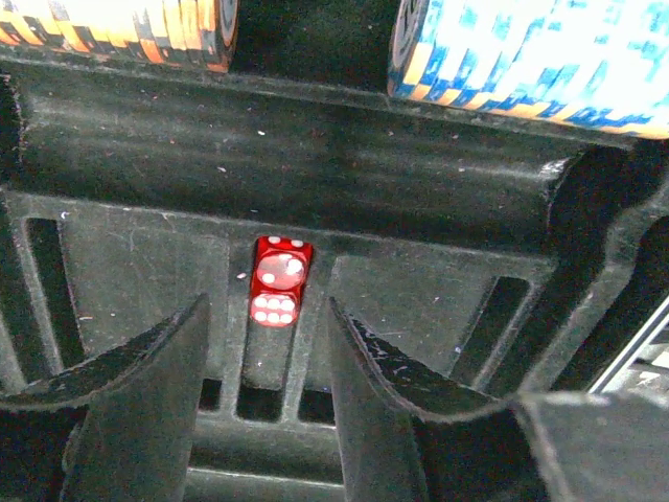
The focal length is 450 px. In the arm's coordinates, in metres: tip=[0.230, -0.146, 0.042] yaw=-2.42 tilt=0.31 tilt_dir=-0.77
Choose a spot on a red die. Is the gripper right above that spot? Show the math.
Red die: at (282, 260)
Where the gripper would land: (269, 289)
Error right in the picture: about 0.005 m
Error up in the picture: about 0.012 m
Picture right, in the arm's axes = (cos(yaw), sin(yaw)) = (cos(-2.42), sin(-2.42)) = (-0.751, -0.661)
Picture up, in the arm's axes = (-sin(yaw), cos(yaw)) = (0.661, -0.751)
Move = error right * picture right + error up * picture up = 0.005 * (-0.751, -0.661) + 0.012 * (0.661, -0.751) = (0.004, -0.012) m
Target = tip + move = (0.230, -0.146) + (0.004, -0.012) = (0.234, -0.158) m
Distance to move = sqrt(0.004^2 + (-0.012)^2) = 0.013 m
Lined up (within 0.02 m)? 0.013 < 0.02, so yes
